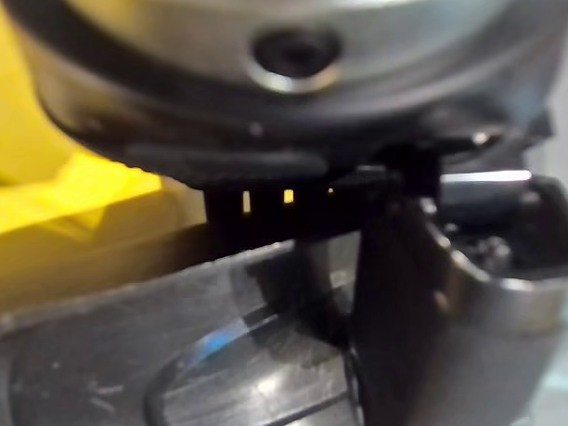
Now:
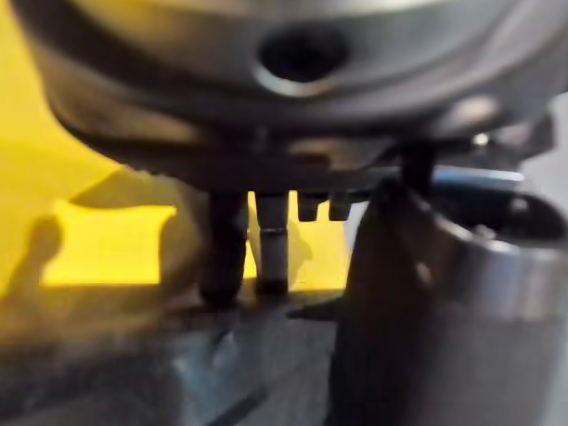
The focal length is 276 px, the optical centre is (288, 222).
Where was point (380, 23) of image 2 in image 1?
moved
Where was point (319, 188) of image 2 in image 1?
on the gripper
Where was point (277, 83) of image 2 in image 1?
moved
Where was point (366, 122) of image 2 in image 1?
on the gripper
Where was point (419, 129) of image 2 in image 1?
on the gripper
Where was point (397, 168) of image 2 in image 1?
on the gripper
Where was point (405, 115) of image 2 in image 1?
on the gripper
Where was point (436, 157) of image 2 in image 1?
on the gripper
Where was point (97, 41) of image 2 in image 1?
on the gripper
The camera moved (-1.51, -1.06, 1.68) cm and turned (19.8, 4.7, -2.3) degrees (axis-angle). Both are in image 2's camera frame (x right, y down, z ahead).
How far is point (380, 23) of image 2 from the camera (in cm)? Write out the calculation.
Same point in image 1: it moved, so can't triangulate
Estimated depth ≈ 3.8 cm
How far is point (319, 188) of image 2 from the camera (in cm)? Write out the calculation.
Same point in image 1: it moves with the camera, so can't triangulate
Estimated depth ≈ 8.5 cm
